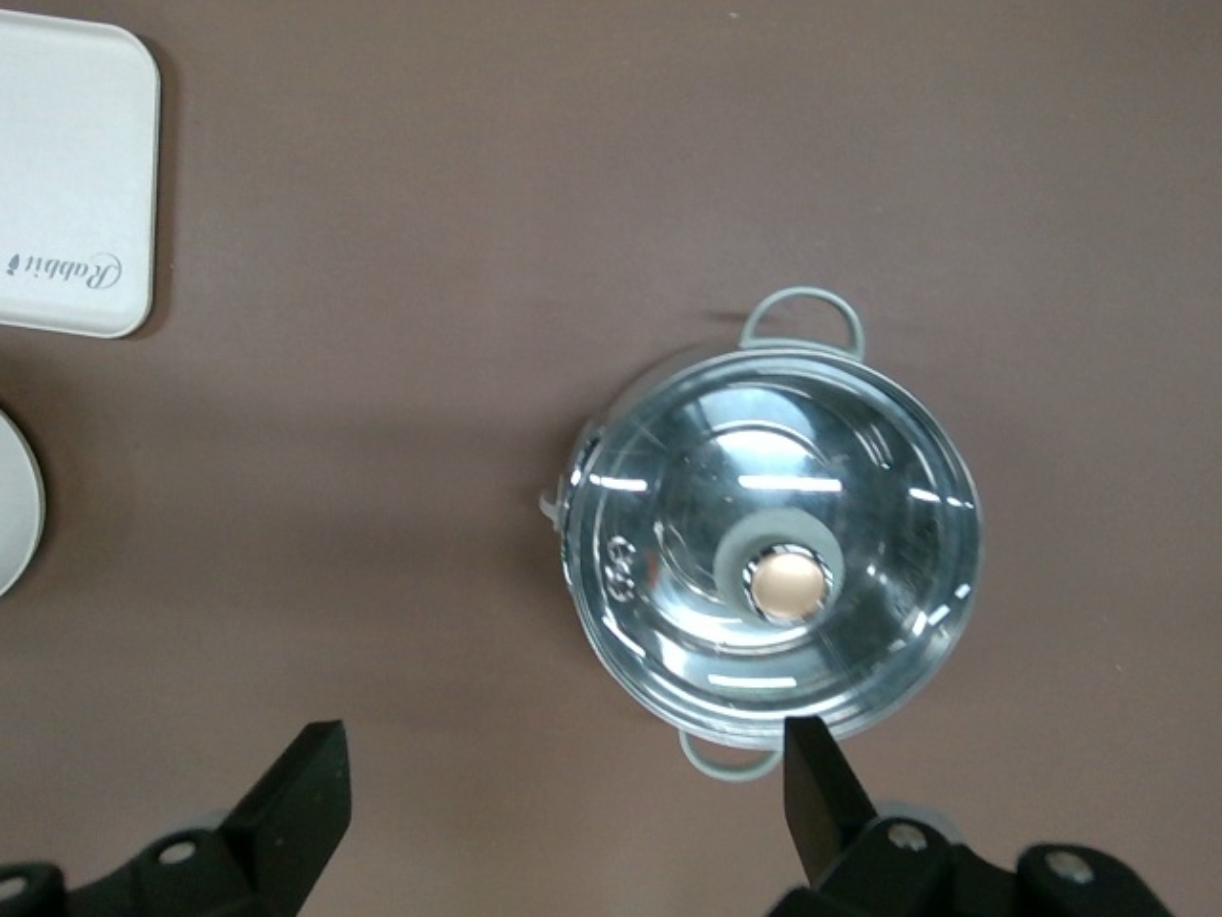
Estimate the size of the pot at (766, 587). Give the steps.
Real span ≈ 25.6 cm
Edges: (654, 368), (884, 713)
Span in the image = sqrt((884 - 654)^2 + (713 - 368)^2) = 415 px
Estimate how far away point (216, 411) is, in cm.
56.8
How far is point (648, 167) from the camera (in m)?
0.53
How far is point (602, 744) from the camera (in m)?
0.59
